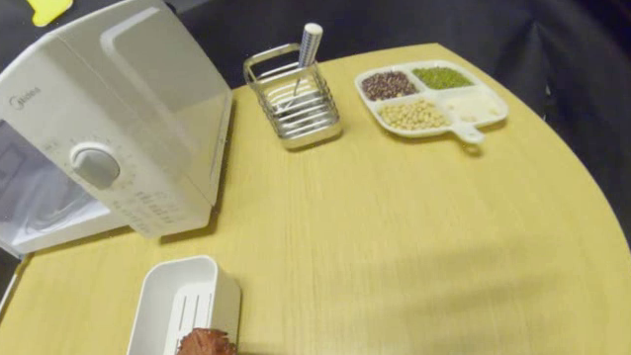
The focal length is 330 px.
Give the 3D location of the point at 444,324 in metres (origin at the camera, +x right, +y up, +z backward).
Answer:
(0.095, -0.098, -0.181)

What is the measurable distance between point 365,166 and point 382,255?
108 mm

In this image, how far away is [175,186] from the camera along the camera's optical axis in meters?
0.24

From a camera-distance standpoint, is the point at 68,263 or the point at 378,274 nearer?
the point at 378,274

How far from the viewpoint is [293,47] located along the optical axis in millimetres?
359

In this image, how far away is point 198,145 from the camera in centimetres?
29.7

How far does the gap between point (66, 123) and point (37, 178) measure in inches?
15.93

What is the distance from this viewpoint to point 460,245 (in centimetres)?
22.3

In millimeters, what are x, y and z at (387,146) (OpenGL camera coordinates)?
(75, 38, -324)

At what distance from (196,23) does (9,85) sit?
480 mm

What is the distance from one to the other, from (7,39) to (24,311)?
700 millimetres

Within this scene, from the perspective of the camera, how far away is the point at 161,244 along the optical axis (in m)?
0.29

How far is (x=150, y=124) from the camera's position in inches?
8.93

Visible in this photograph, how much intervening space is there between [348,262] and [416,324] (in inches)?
2.98

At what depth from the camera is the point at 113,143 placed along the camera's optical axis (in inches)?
7.69

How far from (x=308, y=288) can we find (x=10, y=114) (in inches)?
10.76

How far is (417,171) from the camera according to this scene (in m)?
0.29

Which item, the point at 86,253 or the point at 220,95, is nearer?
the point at 86,253

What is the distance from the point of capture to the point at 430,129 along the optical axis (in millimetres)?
314

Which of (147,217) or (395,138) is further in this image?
(395,138)

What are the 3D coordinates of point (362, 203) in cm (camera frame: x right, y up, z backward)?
(4.1, -2.3, -27.7)

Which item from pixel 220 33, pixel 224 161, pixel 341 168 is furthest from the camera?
pixel 220 33

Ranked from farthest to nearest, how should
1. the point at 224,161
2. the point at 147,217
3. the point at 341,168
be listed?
the point at 224,161 → the point at 341,168 → the point at 147,217
